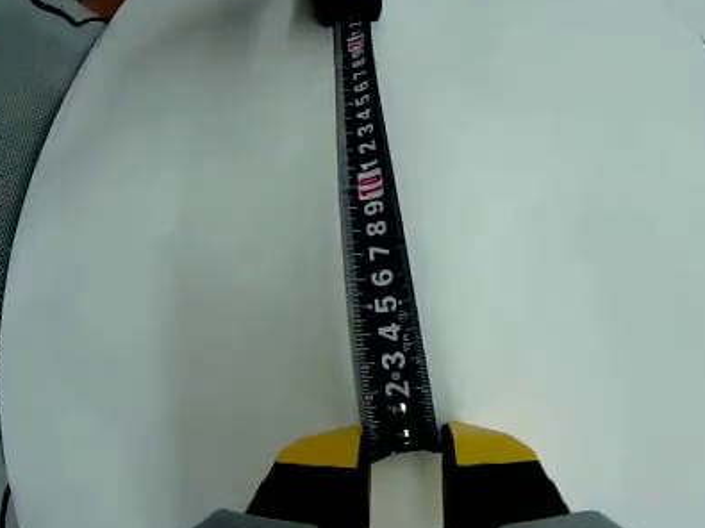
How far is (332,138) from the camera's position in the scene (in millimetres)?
178

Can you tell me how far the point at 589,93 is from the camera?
0.17 meters

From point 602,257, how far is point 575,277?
1.7 centimetres

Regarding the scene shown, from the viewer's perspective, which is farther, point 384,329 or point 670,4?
point 670,4

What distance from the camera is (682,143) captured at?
0.15 metres

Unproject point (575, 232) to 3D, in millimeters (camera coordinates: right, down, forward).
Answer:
(96, -13, 144)

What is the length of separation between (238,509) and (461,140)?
0.19m

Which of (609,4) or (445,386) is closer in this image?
(445,386)

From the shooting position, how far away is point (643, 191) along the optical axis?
14.4 centimetres

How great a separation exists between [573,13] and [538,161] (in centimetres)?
15.6

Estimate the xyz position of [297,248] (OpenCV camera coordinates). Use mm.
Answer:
(-24, -6, 161)

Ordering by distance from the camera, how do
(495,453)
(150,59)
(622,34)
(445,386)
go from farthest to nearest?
(150,59)
(622,34)
(445,386)
(495,453)

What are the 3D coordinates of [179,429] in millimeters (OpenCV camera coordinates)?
(-78, 71, 142)

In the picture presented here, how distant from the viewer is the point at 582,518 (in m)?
0.05

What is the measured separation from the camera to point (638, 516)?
97 mm

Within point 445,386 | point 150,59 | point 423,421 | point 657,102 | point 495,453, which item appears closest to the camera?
point 495,453

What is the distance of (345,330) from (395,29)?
7.19 inches

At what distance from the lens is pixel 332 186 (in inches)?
6.62

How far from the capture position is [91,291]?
17.3 centimetres

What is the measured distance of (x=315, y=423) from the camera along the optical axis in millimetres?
136

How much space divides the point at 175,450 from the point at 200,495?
0.02 m

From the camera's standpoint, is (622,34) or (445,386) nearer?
(445,386)

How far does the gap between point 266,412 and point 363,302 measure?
6.1 centimetres
